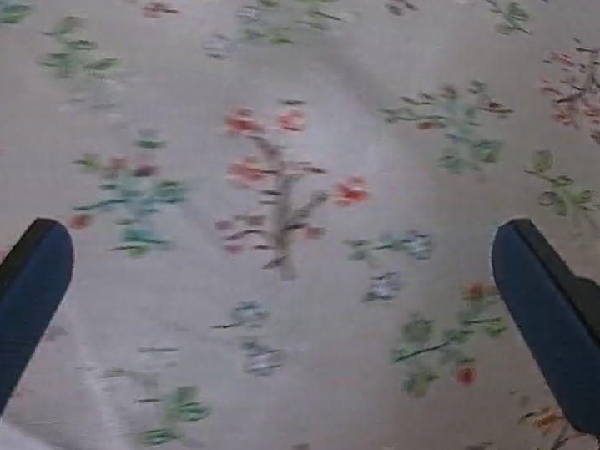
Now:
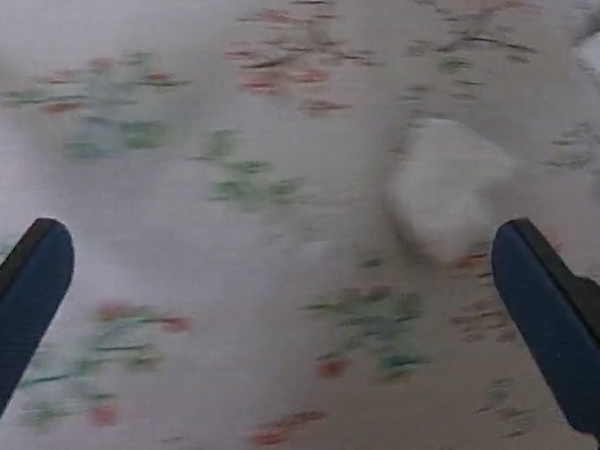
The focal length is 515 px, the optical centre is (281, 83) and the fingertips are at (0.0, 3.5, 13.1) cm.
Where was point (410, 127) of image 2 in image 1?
out of view
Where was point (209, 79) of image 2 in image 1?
[527, 109]
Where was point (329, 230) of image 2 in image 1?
out of view
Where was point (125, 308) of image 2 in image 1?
[486, 289]
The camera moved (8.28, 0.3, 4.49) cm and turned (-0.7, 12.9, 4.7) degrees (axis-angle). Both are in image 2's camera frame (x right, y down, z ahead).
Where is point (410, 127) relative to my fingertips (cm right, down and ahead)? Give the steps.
Match in image 1: out of view, so can't triangulate
Depth by eye ~ 18.6 cm
Right of the camera = (x - centre x) * depth / focal length = (410 - 281) * 18.6 / 515 = 4.7 cm
Down from the camera = (y - centre y) * depth / focal length = (127 - 83) * 18.6 / 515 = 1.6 cm
From the fingertips = (right, down, depth) - fingertips = (4.7, 1.6, 18.6) - (0.0, 3.5, 13.1) = (4.7, -1.9, 5.5) cm
Would closing now pinch that exact spot? no
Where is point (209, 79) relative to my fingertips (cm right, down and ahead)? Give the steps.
Match in image 1: (527, 109)
Lens distortion: too large to triangulate
Depth by eye ~ 17.4 cm
Right of the camera = (x - centre x) * depth / focal length = (209 - 281) * 17.4 / 515 = -2.4 cm
Down from the camera = (y - centre y) * depth / focal length = (79 - 83) * 17.4 / 515 = -0.1 cm
From the fingertips = (right, down, depth) - fingertips = (-2.4, -0.1, 17.4) - (0.0, 3.5, 13.1) = (-2.4, -3.6, 4.3) cm
Would closing now pinch that exact spot? no
